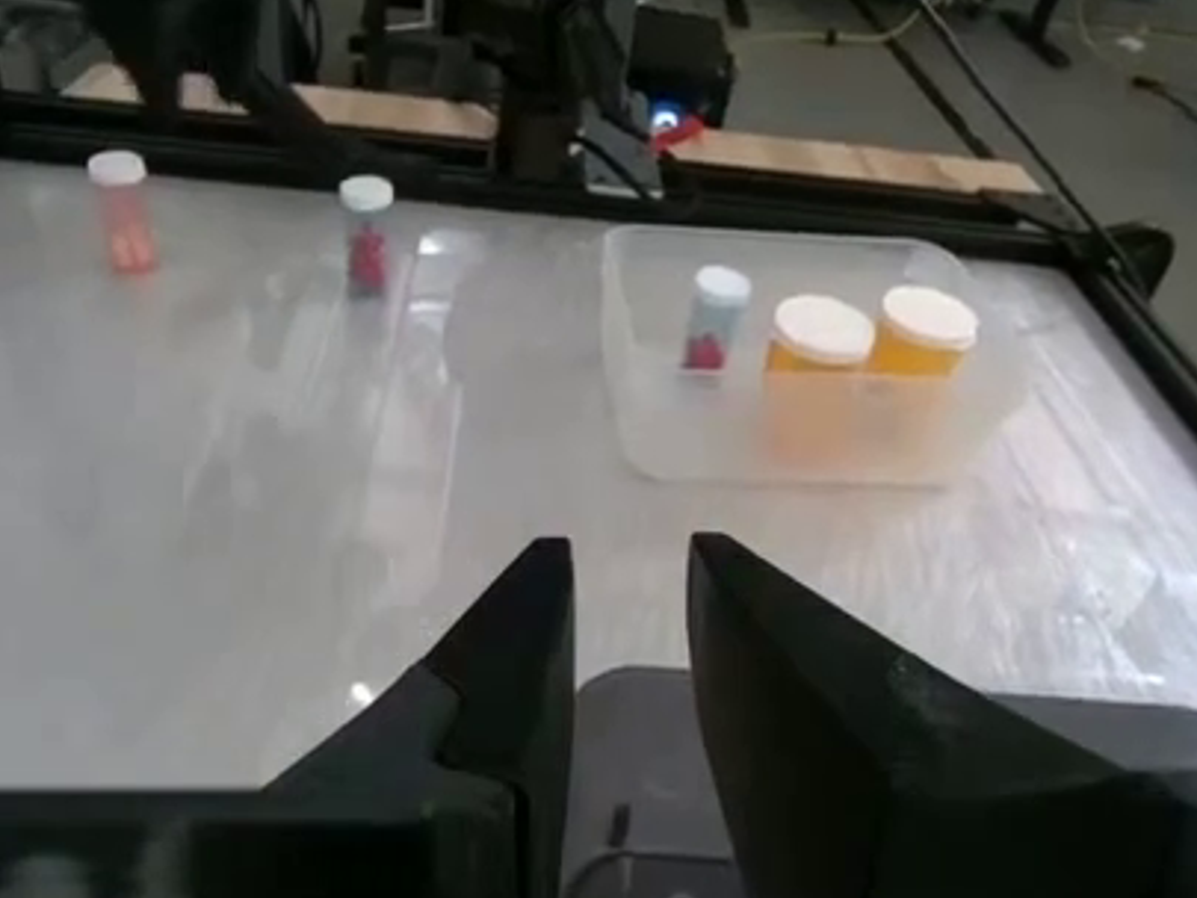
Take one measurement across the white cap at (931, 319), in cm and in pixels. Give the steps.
Real size ≈ 4.1 cm
Endpoints: (886, 301), (973, 336)
Size in pixels = √((973 - 886)² + (336 - 301)²) = 94 px
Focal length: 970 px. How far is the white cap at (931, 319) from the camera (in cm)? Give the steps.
Depth = focal length × real size / size in pixels = 970 × 4.1 / 94 = 42.3 cm
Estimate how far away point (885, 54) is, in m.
3.661
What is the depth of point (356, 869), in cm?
3.7
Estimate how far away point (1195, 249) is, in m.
2.618
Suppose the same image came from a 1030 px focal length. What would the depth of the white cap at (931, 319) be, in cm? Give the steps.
Depth = focal length × real size / size in pixels = 1030 × 4.1 / 94 = 44.9 cm
